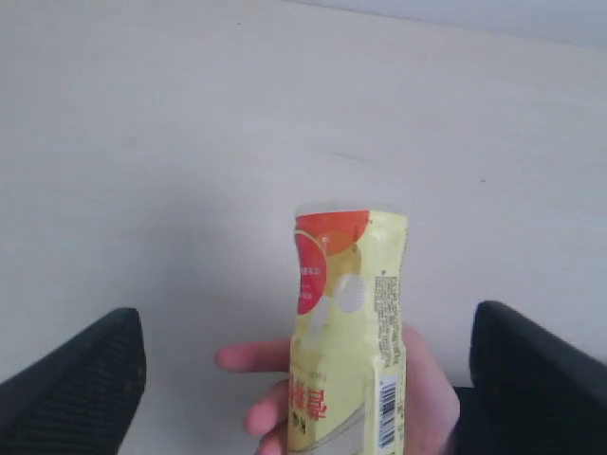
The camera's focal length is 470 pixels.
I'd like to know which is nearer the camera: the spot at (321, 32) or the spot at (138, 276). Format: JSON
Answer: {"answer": "spot at (138, 276)"}
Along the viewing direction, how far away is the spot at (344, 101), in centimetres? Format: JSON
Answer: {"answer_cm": 41.5}
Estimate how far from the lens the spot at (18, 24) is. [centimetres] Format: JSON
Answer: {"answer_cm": 41.6}
